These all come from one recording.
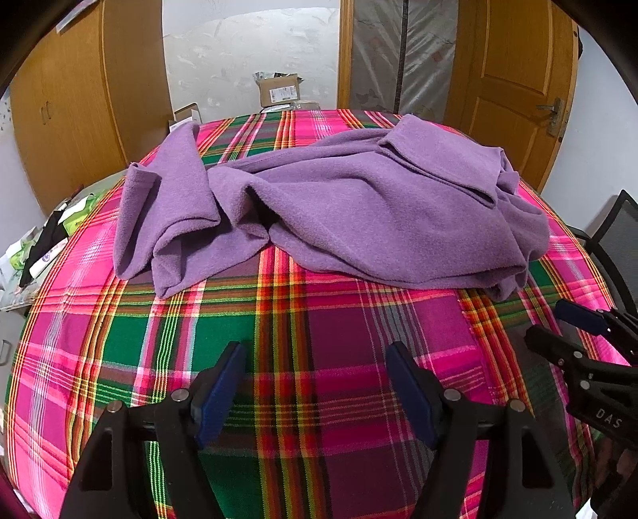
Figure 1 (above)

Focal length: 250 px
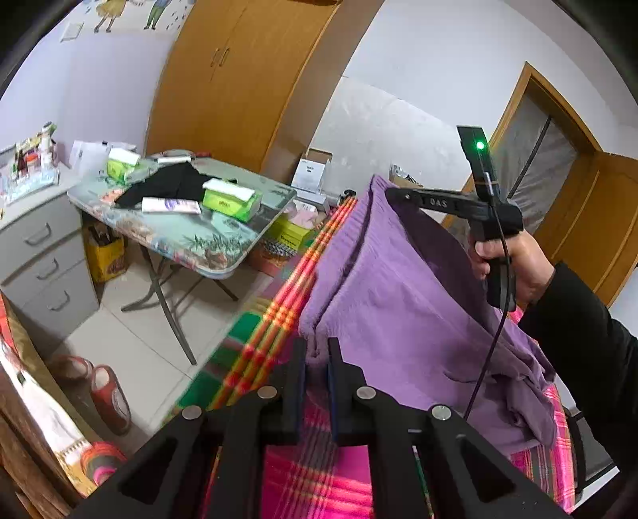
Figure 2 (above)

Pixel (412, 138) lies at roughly 118.9 cm from the camera.
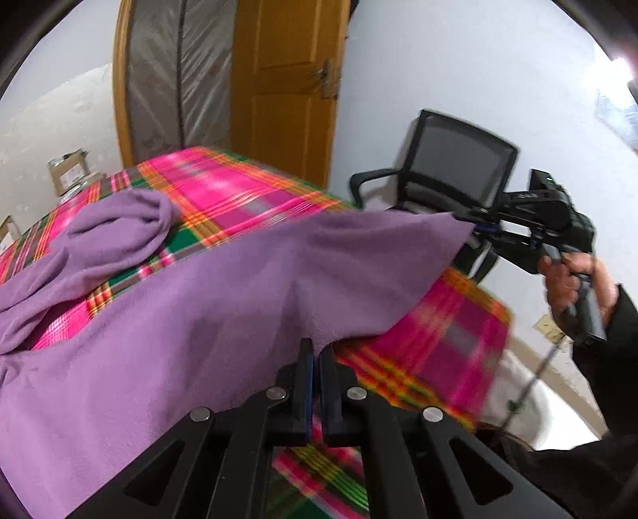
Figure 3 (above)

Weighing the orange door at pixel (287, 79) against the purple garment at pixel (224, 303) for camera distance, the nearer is the purple garment.
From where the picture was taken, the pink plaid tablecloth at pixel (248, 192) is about 33.0 cm away.
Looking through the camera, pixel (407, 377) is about 15.2 cm away.
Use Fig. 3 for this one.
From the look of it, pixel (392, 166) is 102.2 cm from the camera.
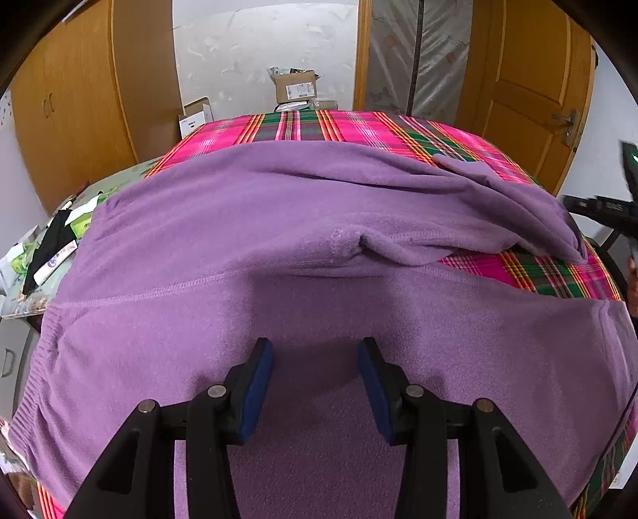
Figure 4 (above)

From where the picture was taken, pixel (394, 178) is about 22.2 cm away.
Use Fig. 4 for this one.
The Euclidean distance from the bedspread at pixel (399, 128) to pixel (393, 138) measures 8.1 cm.
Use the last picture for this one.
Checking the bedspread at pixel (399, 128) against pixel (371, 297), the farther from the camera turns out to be the bedspread at pixel (399, 128).
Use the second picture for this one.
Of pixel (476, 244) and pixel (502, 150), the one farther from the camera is pixel (502, 150).
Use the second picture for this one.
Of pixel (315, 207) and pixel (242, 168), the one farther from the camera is pixel (315, 207).
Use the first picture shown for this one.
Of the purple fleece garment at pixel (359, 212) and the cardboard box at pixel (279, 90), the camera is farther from the cardboard box.
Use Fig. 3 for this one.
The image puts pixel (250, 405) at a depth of 7.1 cm.
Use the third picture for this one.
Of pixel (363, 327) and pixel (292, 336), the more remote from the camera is pixel (363, 327).
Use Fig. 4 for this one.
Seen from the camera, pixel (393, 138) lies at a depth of 35.2 cm.
